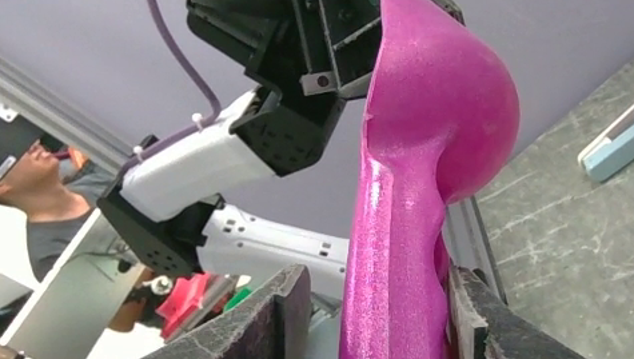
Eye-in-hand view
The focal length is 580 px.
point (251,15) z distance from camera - 38.8 cm
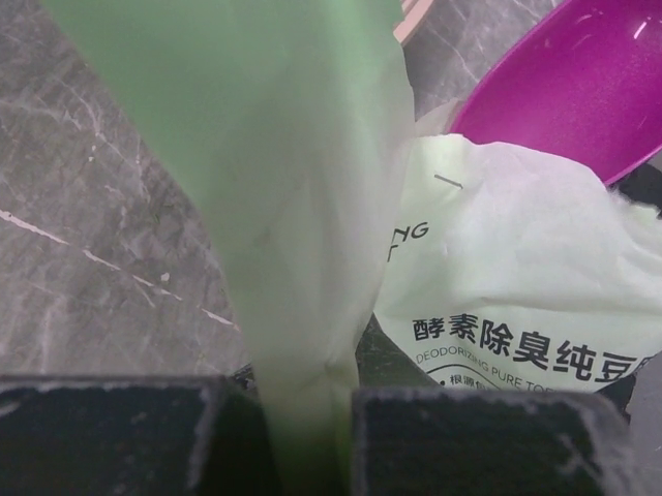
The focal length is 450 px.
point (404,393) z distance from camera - 3.4 cm
